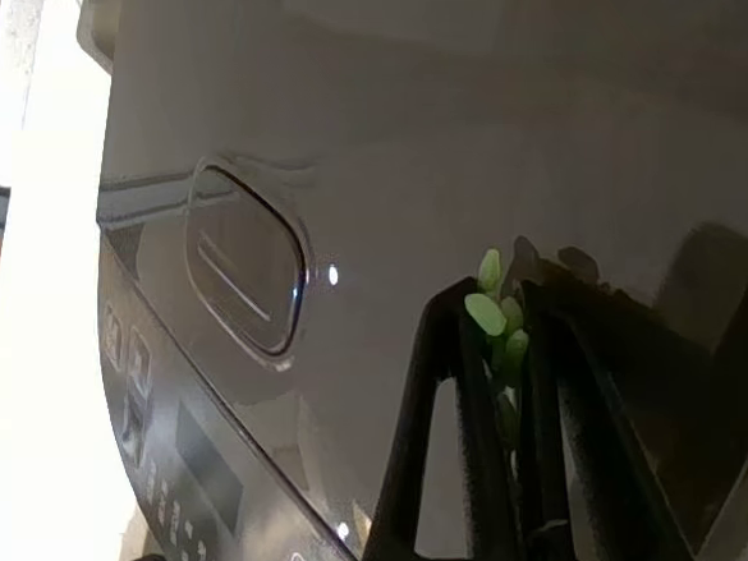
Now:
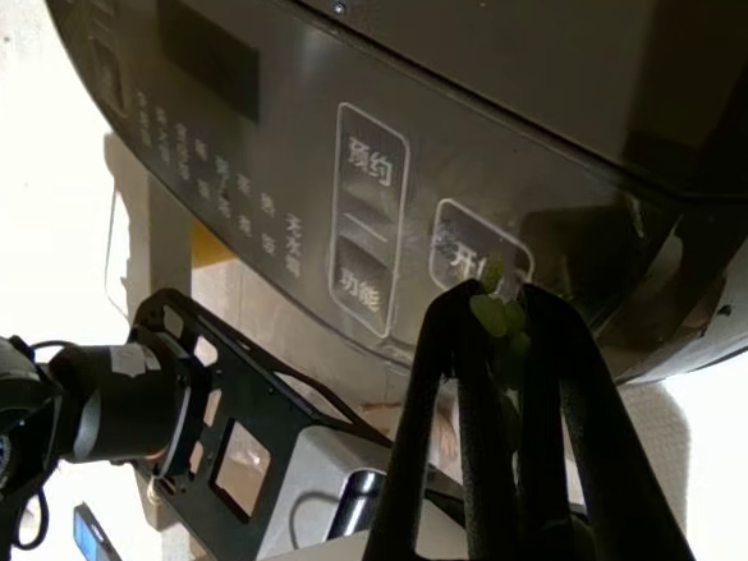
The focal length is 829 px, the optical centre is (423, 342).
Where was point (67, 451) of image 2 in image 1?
out of view
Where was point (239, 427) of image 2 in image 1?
out of view
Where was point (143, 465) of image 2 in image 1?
out of view
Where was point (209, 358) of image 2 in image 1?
out of view
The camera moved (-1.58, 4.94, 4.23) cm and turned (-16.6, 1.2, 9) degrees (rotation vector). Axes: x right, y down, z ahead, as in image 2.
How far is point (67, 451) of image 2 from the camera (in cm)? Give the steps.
Same point in image 1: out of view, so can't triangulate
Depth ≈ 57.1 cm
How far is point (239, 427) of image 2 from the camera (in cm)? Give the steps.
Same point in image 1: out of view, so can't triangulate
Depth ≈ 59.7 cm
